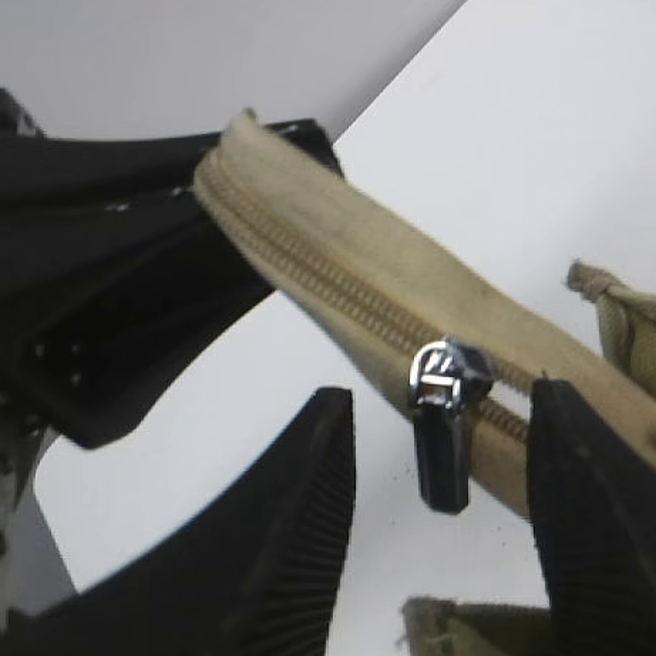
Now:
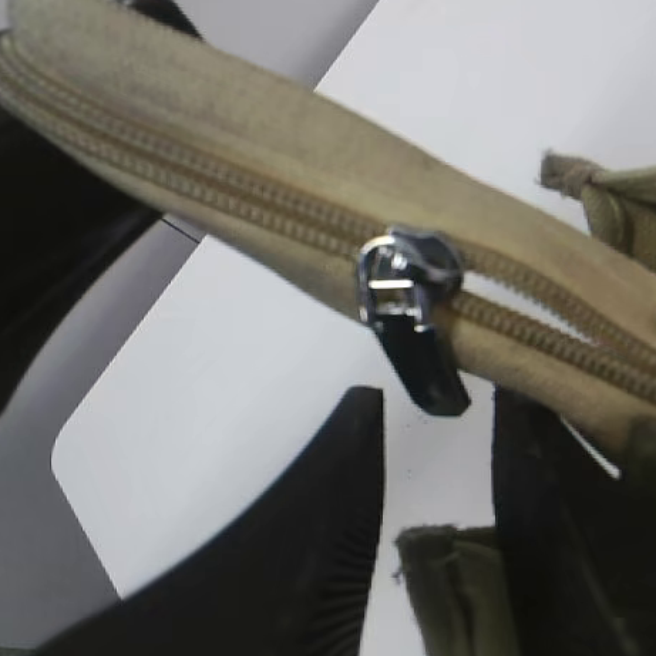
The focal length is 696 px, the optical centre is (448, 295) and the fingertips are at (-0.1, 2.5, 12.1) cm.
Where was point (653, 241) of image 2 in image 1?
[651, 347]
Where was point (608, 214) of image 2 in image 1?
[616, 320]
